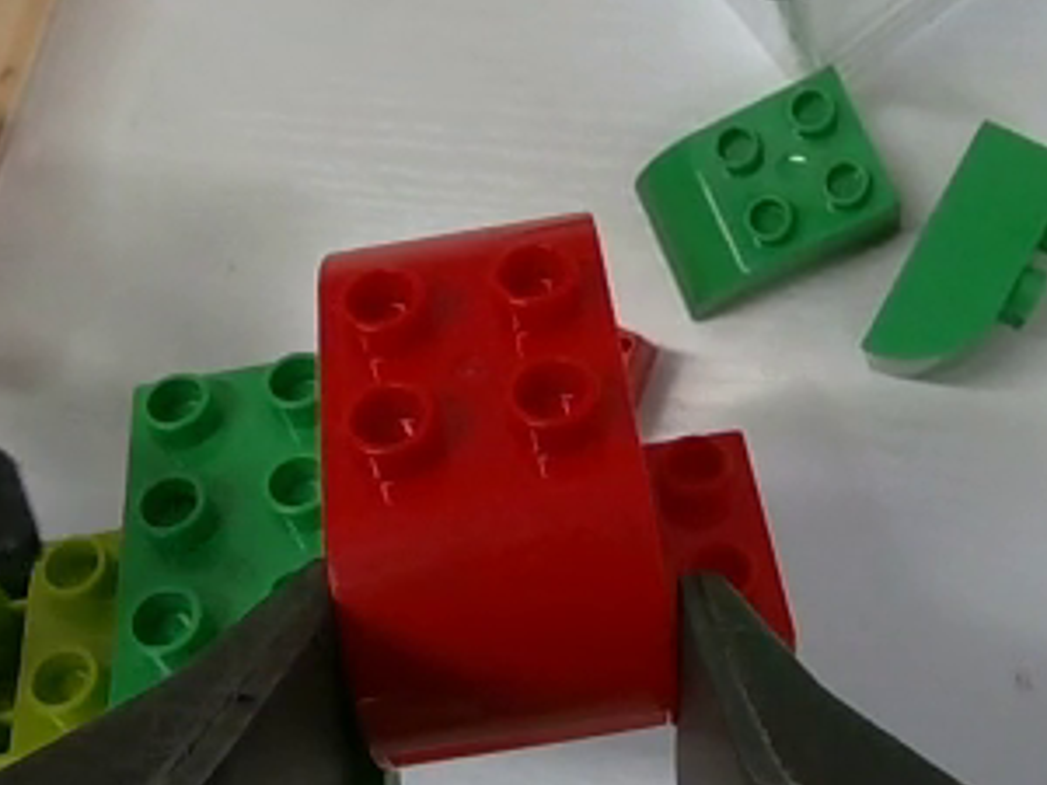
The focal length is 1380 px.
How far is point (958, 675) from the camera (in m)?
0.272
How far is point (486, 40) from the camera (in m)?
0.309
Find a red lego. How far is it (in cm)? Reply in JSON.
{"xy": [504, 584], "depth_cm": 12.8}
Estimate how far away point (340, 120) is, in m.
0.317
